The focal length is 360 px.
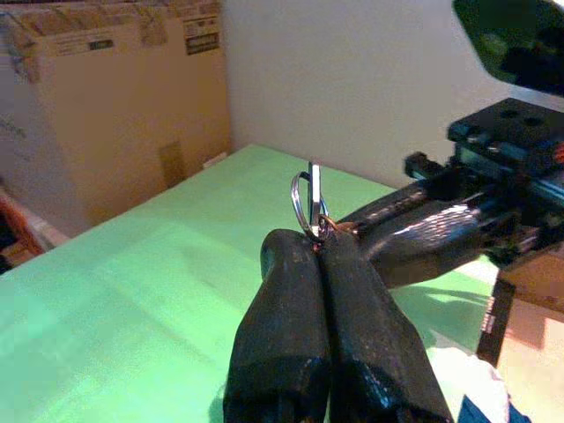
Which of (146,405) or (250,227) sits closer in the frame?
(146,405)

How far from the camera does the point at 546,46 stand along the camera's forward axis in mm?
103

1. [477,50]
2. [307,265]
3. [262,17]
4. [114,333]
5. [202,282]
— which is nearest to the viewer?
[307,265]

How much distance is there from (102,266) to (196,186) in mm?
200

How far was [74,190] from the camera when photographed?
1.588 ft

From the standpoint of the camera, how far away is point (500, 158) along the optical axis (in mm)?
122

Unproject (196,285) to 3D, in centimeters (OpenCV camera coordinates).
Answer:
(-10.3, 7.7, 38.5)

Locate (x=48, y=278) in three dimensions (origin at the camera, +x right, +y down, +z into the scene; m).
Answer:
(-0.271, 0.070, 0.391)

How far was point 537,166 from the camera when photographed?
0.393 feet

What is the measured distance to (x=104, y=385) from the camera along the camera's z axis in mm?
290

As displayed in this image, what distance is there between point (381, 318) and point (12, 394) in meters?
0.348

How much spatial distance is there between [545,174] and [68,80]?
0.491m

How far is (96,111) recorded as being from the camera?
18.24 inches

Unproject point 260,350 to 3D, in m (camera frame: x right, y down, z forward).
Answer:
(-0.005, 0.023, 0.060)

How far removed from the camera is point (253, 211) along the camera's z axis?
508 millimetres

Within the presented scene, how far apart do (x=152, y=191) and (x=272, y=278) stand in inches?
22.03

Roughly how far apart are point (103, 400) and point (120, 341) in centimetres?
5.5

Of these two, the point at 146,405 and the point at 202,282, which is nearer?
the point at 146,405

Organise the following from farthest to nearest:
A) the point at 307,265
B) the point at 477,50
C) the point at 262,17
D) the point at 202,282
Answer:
the point at 262,17 → the point at 202,282 → the point at 477,50 → the point at 307,265

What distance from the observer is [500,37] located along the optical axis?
109 millimetres

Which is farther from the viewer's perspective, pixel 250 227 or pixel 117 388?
pixel 250 227

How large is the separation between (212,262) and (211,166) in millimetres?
256

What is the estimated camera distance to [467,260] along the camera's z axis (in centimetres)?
12.9
